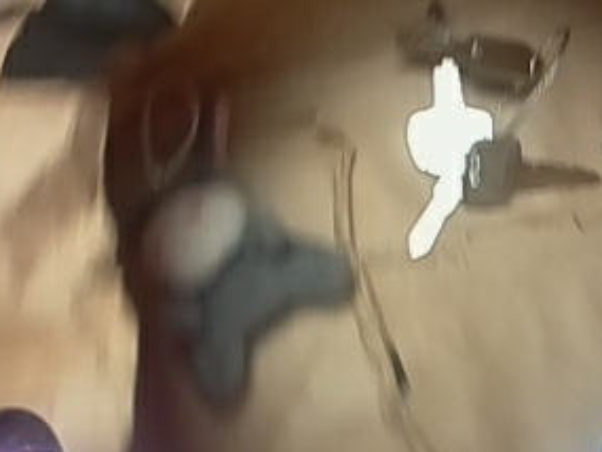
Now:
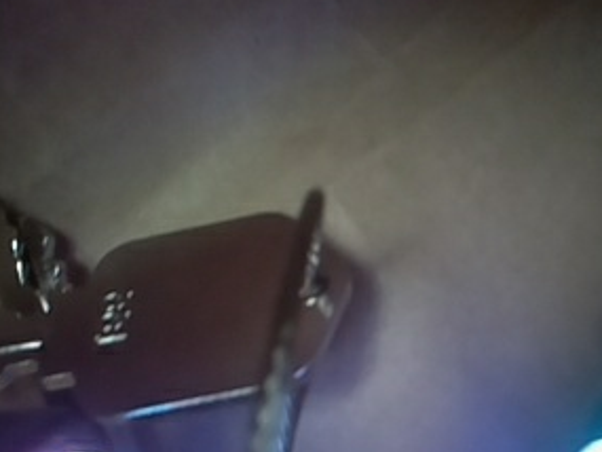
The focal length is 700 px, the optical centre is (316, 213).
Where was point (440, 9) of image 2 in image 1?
[590, 5]
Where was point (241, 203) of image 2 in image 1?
[509, 39]
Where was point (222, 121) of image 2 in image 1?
[513, 11]
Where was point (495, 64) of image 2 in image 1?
[600, 28]
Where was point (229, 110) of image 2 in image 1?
[517, 9]
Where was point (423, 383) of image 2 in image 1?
[545, 110]
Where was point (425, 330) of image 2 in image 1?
[551, 96]
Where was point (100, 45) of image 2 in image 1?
out of view
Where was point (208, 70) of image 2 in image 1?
out of view
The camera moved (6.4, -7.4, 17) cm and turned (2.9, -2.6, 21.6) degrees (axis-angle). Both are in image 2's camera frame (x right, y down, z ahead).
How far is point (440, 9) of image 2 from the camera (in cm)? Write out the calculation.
Match in image 1: (590, 5)
Lens distortion: small
With the camera's turn undone = (590, 5) rotated by (-2.9, 2.6, -21.6) degrees = (532, -52)
Disparity in x = 532 − 440 = 92 px
Pixels from centre = 532 − 316 = 216 px
Depth = (focal length × move right − pixels from centre × move ahead) / disparity = (700 × 6.4 − 216 × 17) / 92 = (4480 − 3672) / 92 = 808 / 92 = 8.8 cm
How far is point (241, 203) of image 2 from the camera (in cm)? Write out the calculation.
Match in image 1: (509, 39)
Lens distortion: small
With the camera's turn undone = (509, 39) rotated by (-2.9, 2.6, -21.6) degrees = (469, 9)
Disparity in x = 469 − 241 = 228 px
Pixels from centre = 469 − 316 = 153 px
Depth = (focal length × move right − pixels from centre × move ahead) / disparity = (700 × 6.4 − 153 × 17) / 228 = (4480 − 2601) / 228 = 1879 / 228 = 8.2 cm
